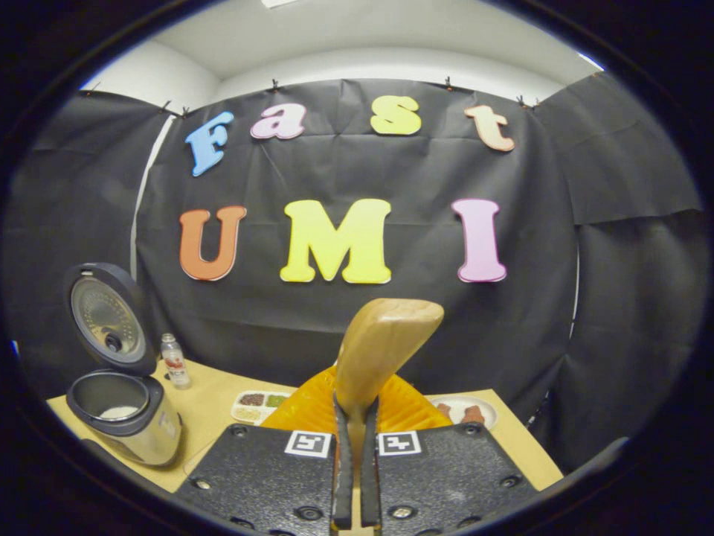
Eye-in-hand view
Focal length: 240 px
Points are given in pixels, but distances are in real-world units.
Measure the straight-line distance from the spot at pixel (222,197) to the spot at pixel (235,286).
around 0.383 m
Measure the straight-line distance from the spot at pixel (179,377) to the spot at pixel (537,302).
around 1.177 m
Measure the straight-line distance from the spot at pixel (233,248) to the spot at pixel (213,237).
around 0.096 m
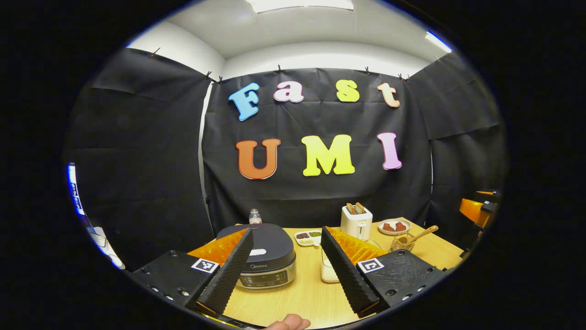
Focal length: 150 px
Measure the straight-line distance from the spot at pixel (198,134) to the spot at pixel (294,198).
around 0.866 m
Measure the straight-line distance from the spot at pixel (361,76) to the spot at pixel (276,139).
around 0.930 m
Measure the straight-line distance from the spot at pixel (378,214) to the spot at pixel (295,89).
around 1.157 m
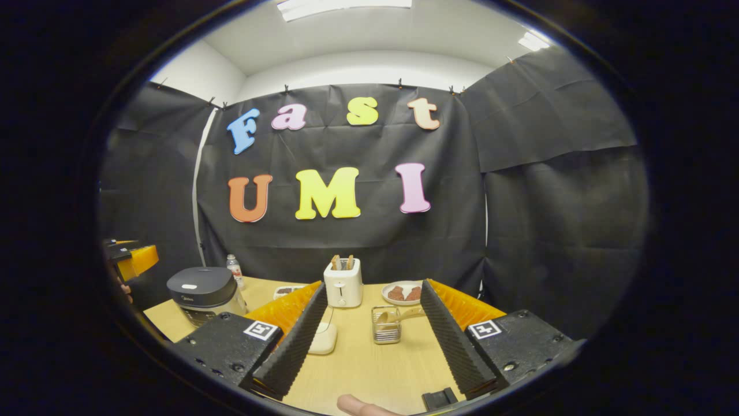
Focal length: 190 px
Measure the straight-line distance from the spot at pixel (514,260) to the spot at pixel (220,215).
around 1.682 m
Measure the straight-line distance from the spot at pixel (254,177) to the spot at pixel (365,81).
around 1.140 m
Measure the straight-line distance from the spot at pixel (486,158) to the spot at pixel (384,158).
around 0.637 m
